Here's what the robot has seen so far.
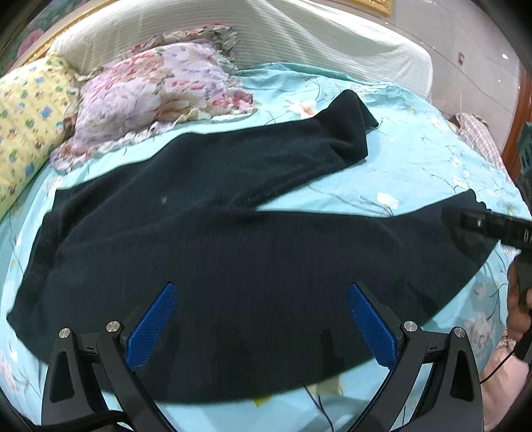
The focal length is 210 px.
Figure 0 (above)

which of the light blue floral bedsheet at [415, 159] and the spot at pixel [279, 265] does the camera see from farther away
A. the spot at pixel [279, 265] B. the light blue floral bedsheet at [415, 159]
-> B
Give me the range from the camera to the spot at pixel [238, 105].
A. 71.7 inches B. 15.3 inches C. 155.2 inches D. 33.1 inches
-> B
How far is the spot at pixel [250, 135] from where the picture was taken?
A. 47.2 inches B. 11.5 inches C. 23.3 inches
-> B
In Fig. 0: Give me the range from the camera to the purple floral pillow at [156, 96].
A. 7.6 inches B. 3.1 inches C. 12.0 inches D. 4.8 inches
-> C
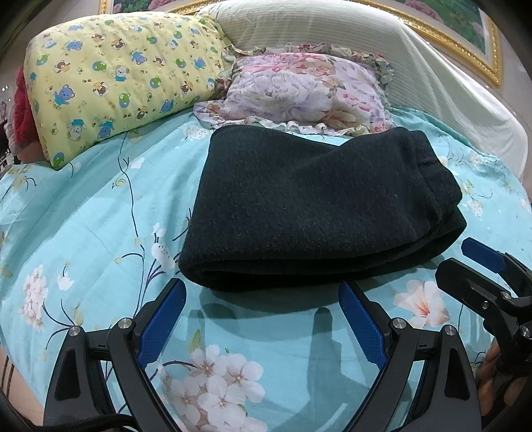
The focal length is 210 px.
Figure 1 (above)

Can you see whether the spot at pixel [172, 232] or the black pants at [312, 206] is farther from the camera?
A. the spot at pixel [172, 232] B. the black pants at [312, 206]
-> A
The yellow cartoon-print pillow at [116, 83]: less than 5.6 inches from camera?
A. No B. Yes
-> A
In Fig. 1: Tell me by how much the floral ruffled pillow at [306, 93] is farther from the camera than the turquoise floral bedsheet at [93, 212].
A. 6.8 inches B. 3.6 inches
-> A
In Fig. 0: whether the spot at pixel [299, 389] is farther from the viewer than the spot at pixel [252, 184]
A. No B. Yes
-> A
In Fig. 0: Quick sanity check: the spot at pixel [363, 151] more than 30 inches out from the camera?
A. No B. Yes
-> A
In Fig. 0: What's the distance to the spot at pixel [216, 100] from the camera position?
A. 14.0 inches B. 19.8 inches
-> A
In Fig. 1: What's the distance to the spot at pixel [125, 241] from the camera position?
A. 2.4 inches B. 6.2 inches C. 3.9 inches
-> B
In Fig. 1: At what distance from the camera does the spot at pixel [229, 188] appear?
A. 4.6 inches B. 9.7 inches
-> A
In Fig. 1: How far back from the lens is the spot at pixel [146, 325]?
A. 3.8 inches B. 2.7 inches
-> B
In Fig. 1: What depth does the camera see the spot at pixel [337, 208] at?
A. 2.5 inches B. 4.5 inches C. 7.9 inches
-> B
